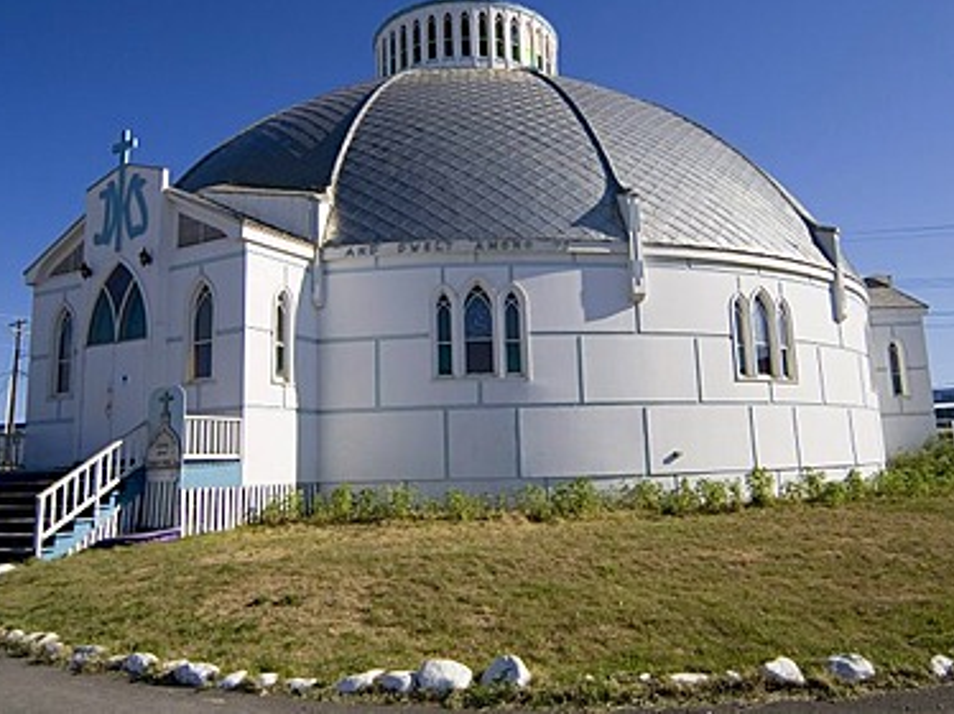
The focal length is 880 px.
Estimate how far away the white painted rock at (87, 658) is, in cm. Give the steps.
Edge pixels: (70, 655), (105, 655)
Physical size ≈ 30.4 cm
Apparent size = 105 - 70 = 35 px
Distance from the camera = focal length · physical size / apparent size = 880 · 30.4 / 35 = 764.3 cm
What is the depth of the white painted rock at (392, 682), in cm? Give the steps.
Edge pixels: (375, 682), (414, 682)
Physical size ≈ 30.1 cm
Apparent size = 414 - 375 = 39 px
Distance from the camera = focal length · physical size / apparent size = 880 · 30.1 / 39 = 679.2 cm
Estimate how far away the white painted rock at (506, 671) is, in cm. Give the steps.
Edge pixels: (481, 674), (531, 677)
Physical size ≈ 39.0 cm
Apparent size = √((531 - 481)² + (677 - 674)²) = 50 px
Distance from the camera = focal length · physical size / apparent size = 880 · 39.0 / 50 = 686.4 cm
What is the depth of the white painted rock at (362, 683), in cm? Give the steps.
Edge pixels: (334, 684), (381, 674)
Physical size ≈ 37.6 cm
Apparent size = √((381 - 334)² + (684 - 674)²) = 48 px
Distance from the camera = focal length · physical size / apparent size = 880 · 37.6 / 48 = 689.3 cm
